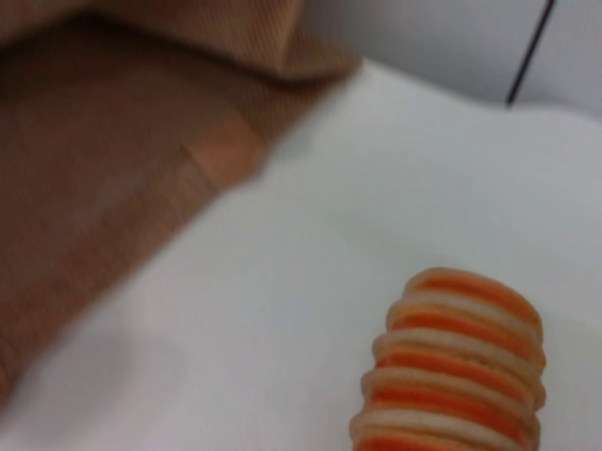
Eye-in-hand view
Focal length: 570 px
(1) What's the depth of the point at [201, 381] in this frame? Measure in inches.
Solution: The camera is 9.9in from the point at [201, 381].
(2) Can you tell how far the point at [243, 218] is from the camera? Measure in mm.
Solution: Roughly 295mm.
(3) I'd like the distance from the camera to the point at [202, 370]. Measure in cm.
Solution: Maybe 25.3cm.
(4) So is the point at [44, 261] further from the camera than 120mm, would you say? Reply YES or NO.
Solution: YES
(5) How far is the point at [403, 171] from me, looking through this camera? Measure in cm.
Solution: Roughly 31.4cm.
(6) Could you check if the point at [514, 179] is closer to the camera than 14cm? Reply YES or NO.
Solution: NO
